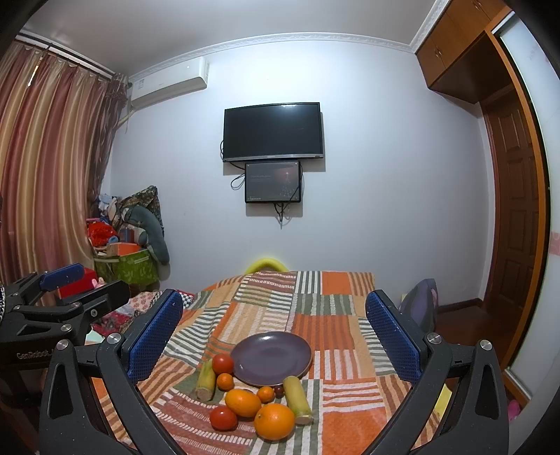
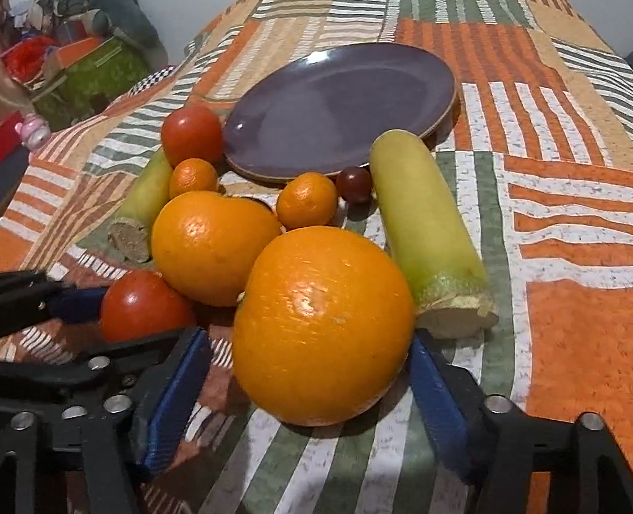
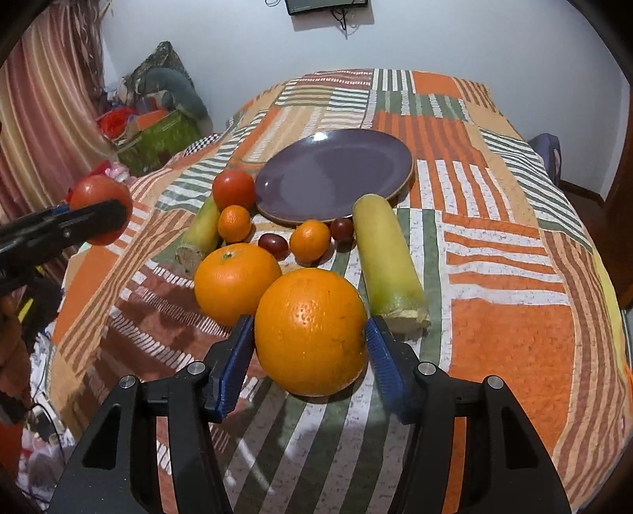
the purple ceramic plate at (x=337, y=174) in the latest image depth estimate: 0.9ft.
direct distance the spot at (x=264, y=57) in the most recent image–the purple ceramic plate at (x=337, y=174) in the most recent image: 4.3ft.
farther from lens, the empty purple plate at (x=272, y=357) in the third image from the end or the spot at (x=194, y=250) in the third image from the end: The spot at (x=194, y=250) in the third image from the end.
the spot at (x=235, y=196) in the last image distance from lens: 0.8ft.
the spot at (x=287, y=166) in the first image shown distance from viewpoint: 4.7ft.
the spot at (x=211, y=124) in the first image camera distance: 5.1ft.
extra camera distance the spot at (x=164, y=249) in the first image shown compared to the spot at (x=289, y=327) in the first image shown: 3.4ft.
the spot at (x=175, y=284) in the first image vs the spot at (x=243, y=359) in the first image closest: The spot at (x=243, y=359) in the first image.
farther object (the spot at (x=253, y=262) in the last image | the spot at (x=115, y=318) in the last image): The spot at (x=115, y=318) in the last image.
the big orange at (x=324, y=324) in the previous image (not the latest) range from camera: 0.3ft.
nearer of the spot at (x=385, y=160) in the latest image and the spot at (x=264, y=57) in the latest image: The spot at (x=385, y=160) in the latest image.
